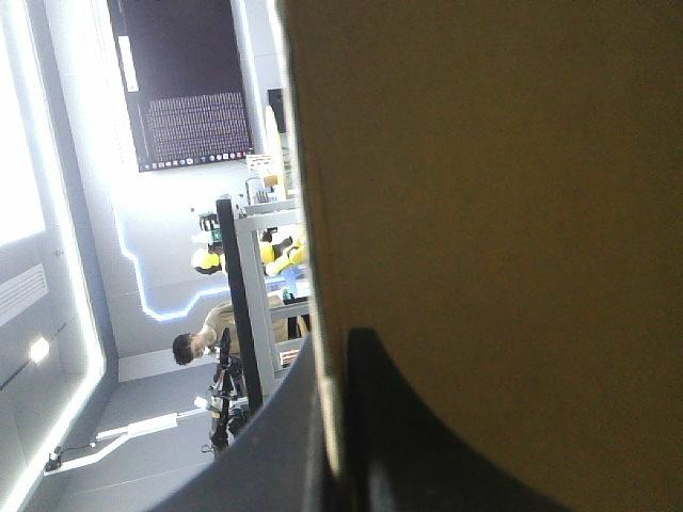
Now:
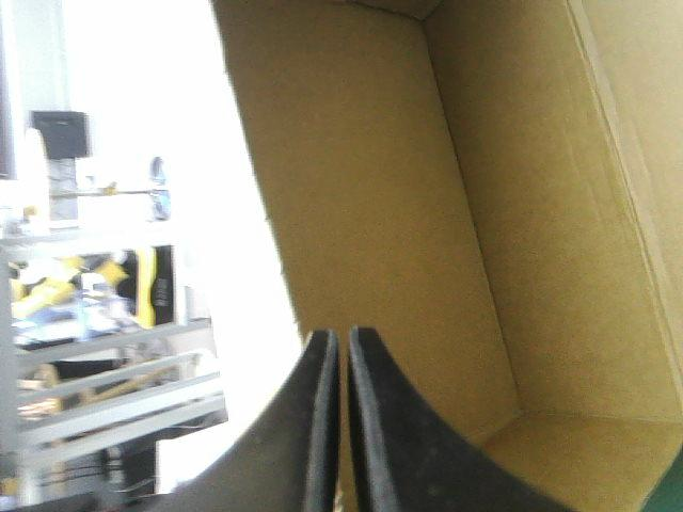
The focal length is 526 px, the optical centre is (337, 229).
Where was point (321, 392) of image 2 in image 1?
on the gripper
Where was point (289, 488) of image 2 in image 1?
on the gripper
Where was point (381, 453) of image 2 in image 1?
on the gripper
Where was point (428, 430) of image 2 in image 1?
on the gripper
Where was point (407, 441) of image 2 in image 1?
on the gripper
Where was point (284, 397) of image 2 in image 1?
on the gripper
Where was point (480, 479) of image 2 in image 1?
on the gripper
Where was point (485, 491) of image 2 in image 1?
on the gripper
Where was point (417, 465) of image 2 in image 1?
on the gripper
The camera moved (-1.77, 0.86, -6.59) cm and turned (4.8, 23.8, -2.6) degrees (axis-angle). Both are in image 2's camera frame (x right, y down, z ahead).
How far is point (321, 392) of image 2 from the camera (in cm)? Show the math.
In image 1: it moves with the camera, so can't triangulate
Depth ~ 8.9 cm
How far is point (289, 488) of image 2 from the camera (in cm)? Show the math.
In image 1: it moves with the camera, so can't triangulate
Depth ~ 6.2 cm
